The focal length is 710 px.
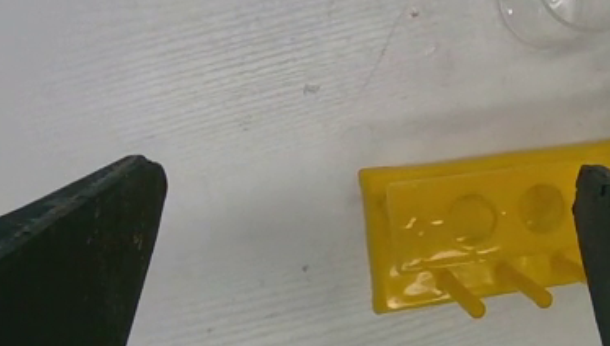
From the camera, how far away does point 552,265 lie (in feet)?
1.044

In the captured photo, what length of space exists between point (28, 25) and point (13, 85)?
0.107 ft

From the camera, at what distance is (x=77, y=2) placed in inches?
15.17

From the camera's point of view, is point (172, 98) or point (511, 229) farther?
point (172, 98)

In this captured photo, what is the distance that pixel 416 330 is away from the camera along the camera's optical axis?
39.8 centimetres

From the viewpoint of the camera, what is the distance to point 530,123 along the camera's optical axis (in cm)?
39.2

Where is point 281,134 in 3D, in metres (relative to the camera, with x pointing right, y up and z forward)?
(-0.012, 0.021, 0.391)

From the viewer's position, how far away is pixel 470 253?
1.000 ft

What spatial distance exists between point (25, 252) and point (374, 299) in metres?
0.305

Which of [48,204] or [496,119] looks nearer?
[48,204]

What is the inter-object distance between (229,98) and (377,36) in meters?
0.088

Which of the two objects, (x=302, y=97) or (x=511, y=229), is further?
(x=302, y=97)

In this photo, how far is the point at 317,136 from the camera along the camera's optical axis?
39.1 cm

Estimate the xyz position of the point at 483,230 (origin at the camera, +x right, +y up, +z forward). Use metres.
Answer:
(0.078, -0.025, 0.304)

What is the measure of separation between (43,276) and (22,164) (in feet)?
0.997

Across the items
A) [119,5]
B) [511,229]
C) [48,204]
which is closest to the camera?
[48,204]

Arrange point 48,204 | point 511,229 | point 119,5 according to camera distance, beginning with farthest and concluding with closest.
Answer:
point 119,5 → point 511,229 → point 48,204

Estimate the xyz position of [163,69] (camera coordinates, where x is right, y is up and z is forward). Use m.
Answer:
(-0.075, 0.056, 0.388)

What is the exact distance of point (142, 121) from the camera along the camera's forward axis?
0.389 m

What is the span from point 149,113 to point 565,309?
25.6 cm

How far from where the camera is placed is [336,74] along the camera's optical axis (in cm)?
38.9

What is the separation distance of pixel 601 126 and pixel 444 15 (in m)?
0.112

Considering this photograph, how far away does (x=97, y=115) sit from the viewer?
1.276 ft
